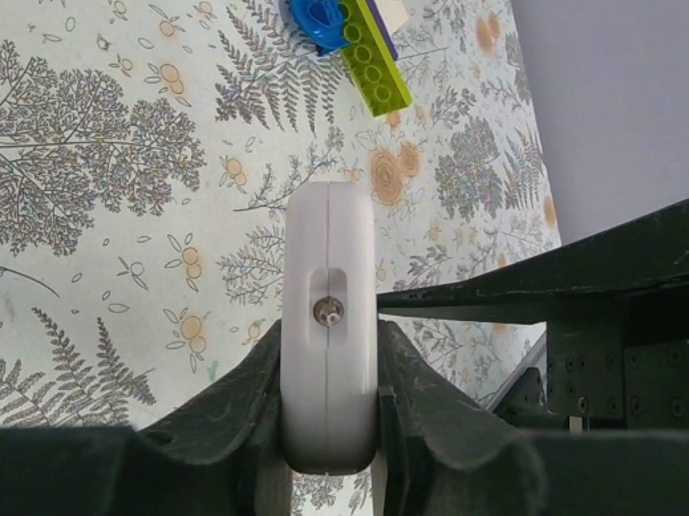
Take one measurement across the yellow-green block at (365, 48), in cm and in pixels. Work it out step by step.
Physical size ≈ 3.1 cm
Edge pixels: (344, 58), (383, 40)
Size in the image = √((383 − 344)² + (58 − 40)²) = 43 px
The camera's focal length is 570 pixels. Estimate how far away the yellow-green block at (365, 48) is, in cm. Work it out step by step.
Depth = focal length × physical size ÷ size in the image = 570 × 3.1 ÷ 43 = 41.1 cm
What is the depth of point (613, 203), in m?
0.728
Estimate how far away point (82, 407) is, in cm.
24.3
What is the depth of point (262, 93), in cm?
34.8
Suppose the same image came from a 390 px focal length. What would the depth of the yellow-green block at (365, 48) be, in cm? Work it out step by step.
Depth = focal length × physical size ÷ size in the image = 390 × 3.1 ÷ 43 = 28.1 cm
